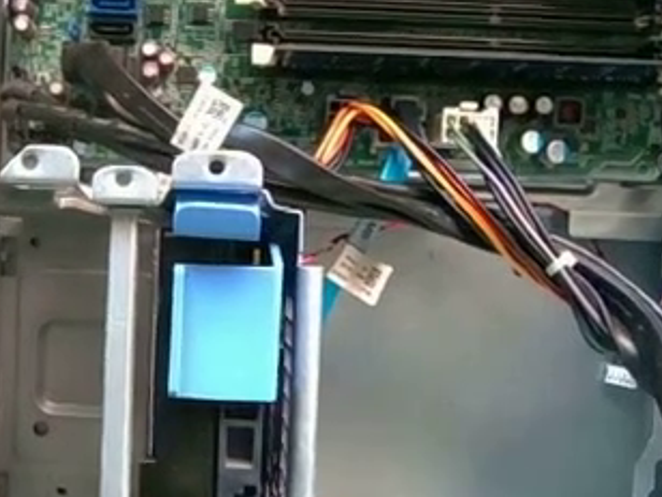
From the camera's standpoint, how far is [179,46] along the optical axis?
29.8cm

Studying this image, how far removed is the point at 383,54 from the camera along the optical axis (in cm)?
28.2

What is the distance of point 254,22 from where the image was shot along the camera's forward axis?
29.4 centimetres

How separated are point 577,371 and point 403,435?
71 millimetres

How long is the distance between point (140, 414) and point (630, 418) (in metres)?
0.235

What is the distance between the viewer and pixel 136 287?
0.164m

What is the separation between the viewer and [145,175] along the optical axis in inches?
6.31

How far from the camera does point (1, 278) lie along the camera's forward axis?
30.3cm

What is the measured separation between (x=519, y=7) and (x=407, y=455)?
0.168 metres

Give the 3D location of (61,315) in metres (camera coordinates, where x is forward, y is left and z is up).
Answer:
(0.307, 0.100, -0.025)

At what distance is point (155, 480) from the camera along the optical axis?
165 millimetres

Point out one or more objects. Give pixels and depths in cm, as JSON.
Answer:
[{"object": "blue carrier", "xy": [228, 319], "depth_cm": 16.3}]

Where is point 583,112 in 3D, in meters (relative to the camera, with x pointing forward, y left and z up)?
(0.314, -0.088, 0.048)

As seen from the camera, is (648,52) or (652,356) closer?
(652,356)

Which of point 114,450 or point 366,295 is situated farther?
point 366,295

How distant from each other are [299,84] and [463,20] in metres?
0.060

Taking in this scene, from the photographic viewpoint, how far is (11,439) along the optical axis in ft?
0.993

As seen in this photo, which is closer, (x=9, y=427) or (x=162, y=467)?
(x=162, y=467)
